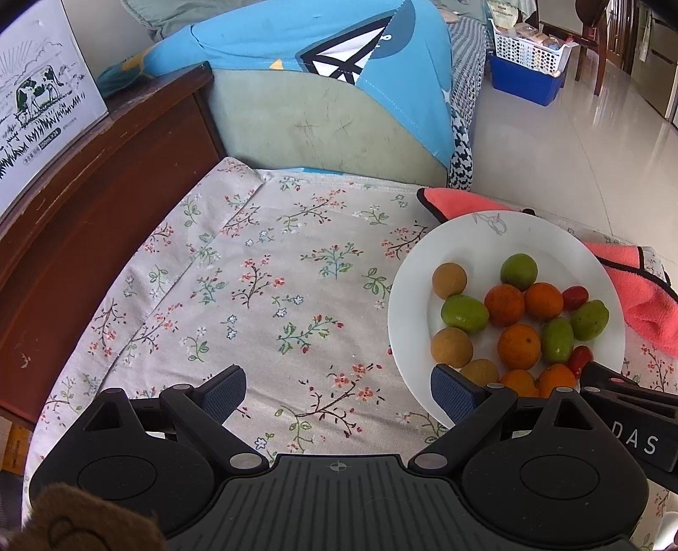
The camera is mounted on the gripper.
how far away is the surface at (x=174, y=410) from the surface at (x=568, y=118)
Measure in inches.
~69.2 in
is the surface at (x=97, y=199) closer than 7.7 in to the camera
Return a boolean.
false
which of the surface at (x=232, y=58) and the surface at (x=95, y=379) does the camera see from farther away
the surface at (x=232, y=58)
Estimate how far from the lens the surface at (x=589, y=252) is. Measure in inches.
~8.6 in
What depth would a depth sensor at the camera report for the surface at (x=174, y=410)? Measure in inches.
~3.1 in
